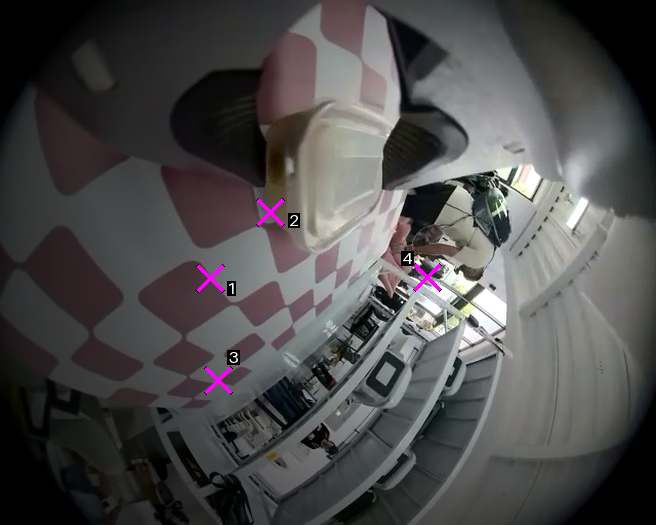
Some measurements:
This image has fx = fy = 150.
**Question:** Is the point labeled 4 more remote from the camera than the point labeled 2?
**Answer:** yes

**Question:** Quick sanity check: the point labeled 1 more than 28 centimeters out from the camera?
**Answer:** no

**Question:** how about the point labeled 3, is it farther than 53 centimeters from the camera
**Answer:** no

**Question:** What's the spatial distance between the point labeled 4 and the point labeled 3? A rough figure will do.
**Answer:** about 587 centimeters

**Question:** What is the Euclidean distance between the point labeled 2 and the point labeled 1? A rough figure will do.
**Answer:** about 10 centimeters

